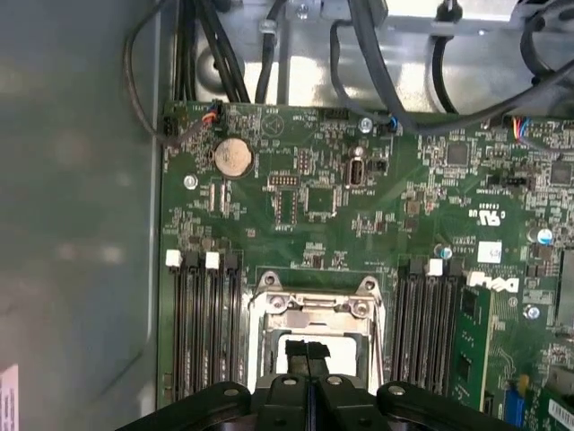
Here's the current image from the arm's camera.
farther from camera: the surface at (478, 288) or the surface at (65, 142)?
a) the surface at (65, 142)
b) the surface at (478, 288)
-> b
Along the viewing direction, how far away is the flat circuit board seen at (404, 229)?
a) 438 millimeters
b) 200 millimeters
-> b
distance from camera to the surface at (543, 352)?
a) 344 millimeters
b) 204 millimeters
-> b
